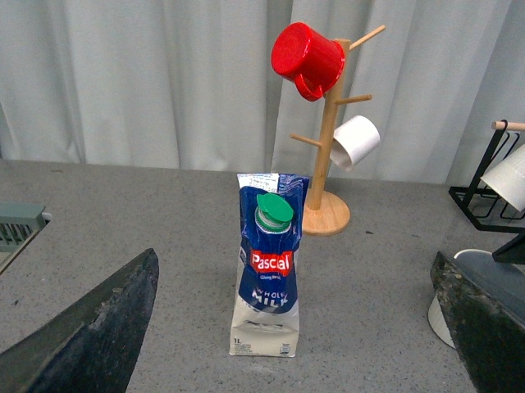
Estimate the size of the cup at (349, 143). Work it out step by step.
Real size ≈ 9.0 cm
Opposite edges: (332, 159), (372, 123)
Apparent size = √((372 - 332)² + (159 - 123)²) = 54 px
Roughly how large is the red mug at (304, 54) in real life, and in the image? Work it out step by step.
Real size ≈ 9.1 cm
Opposite edges: (281, 33), (334, 83)
Apparent size = √((334 - 281)² + (83 - 33)²) = 73 px
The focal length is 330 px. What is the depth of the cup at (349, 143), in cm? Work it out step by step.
Depth = focal length · real size / apparent size = 330 · 9.0 / 54 = 55.0 cm
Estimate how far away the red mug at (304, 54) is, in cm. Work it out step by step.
Depth = focal length · real size / apparent size = 330 · 9.1 / 73 = 41.1 cm
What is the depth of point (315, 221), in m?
0.561
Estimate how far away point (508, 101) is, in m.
0.626
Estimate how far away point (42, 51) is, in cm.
59.5
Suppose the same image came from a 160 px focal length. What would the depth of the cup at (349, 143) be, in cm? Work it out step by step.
Depth = focal length · real size / apparent size = 160 · 9.0 / 54 = 26.7 cm
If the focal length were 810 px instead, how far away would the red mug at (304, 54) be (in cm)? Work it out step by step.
Depth = focal length · real size / apparent size = 810 · 9.1 / 73 = 101.0 cm
